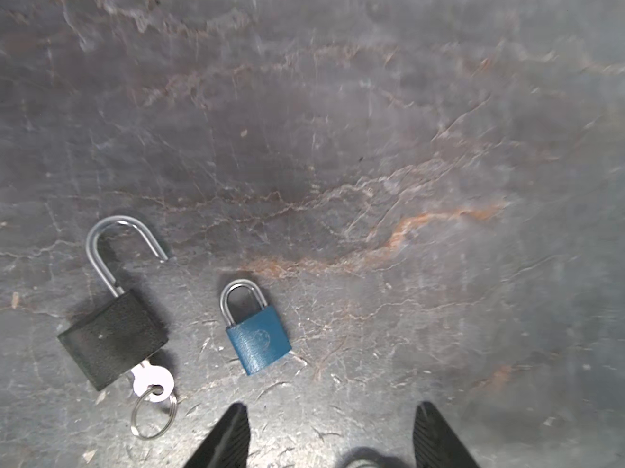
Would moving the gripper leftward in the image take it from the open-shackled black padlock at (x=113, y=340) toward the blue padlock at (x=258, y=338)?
no

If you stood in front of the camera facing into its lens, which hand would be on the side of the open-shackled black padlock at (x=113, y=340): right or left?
right

